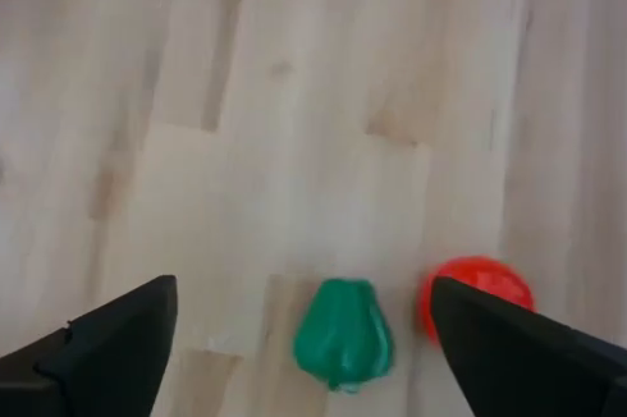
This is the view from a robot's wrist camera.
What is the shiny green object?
It looks like a toy green pepper.
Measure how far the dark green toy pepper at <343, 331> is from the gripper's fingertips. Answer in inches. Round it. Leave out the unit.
6
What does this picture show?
It shows a gripper's black fingers above a wooden surface holding a green toy pepper and a round red object.
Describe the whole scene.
A green toy pepper and a round red object lie on a pale wooden surface. Two black gripper fingers reach in from the lower left and lower right, and the right one partly covers the red object. The rest of the surface is empty.
